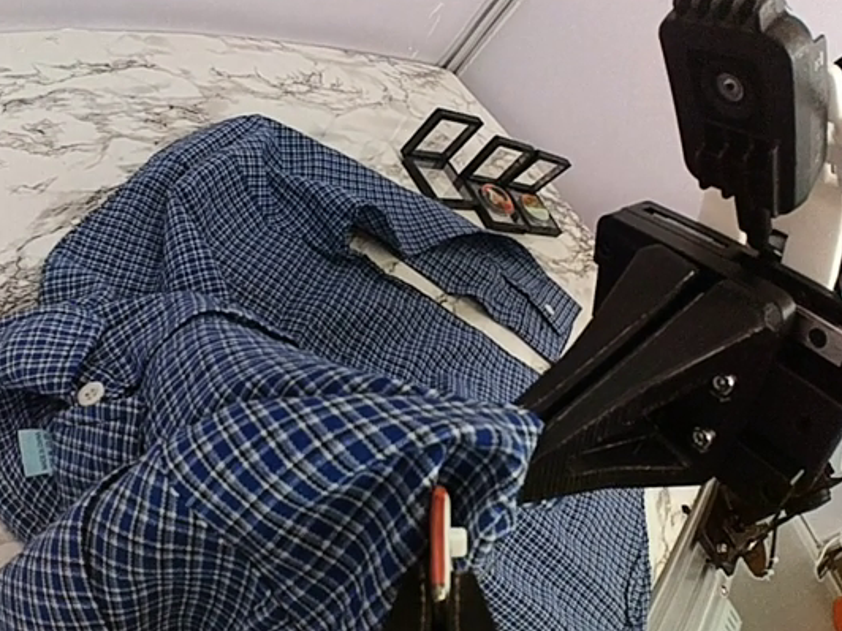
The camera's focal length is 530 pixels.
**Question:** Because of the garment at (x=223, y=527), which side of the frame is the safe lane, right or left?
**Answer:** right

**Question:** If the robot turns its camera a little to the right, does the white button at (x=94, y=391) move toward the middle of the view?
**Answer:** no

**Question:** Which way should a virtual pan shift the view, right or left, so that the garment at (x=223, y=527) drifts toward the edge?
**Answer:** right

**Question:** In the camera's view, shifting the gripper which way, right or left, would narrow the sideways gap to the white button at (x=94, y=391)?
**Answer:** left

